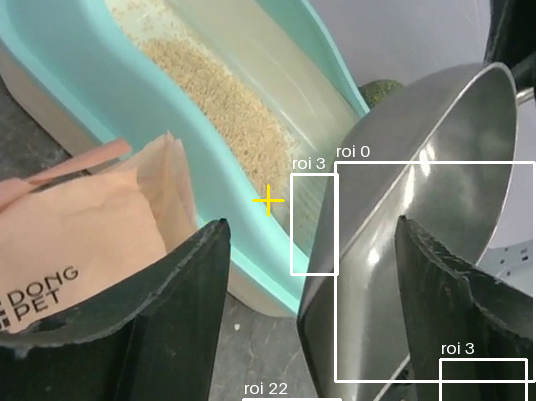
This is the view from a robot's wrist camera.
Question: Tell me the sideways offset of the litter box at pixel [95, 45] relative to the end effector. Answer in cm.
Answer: 17.0 cm left

